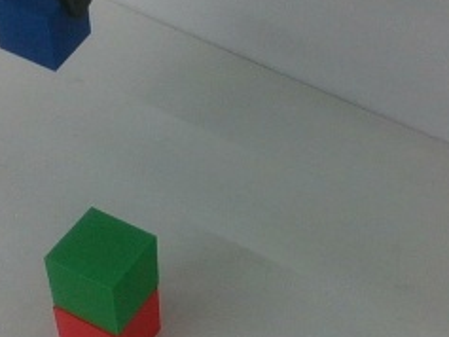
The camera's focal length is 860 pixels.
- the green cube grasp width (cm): 6.9
